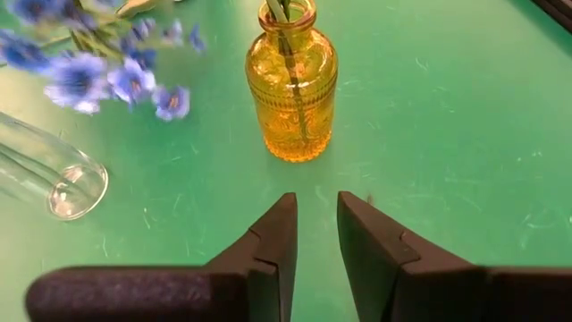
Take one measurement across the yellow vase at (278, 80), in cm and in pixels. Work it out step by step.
Real size: about 5.7 cm
Edges: (248, 80), (335, 80)
Apparent size = 335 - 248 = 87 px
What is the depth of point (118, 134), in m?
0.291
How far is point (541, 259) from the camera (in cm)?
20.4
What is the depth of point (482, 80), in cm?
28.2
